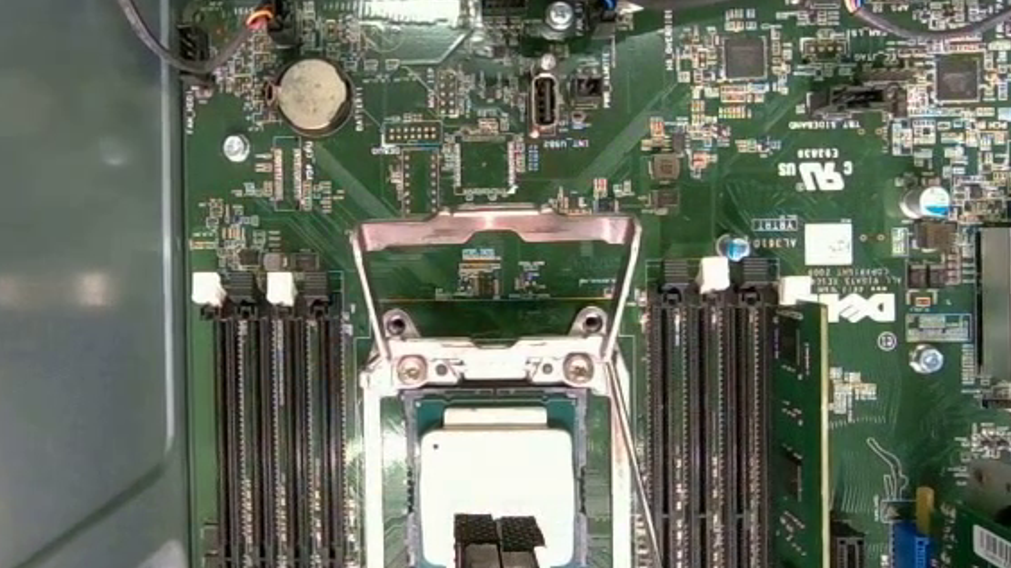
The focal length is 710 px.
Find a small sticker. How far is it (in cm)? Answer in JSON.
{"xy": [827, 240], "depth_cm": 19.8}
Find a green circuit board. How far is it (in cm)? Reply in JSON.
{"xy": [768, 120], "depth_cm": 19.9}
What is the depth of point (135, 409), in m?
0.183
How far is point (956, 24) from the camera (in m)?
0.196
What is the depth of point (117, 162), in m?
0.177
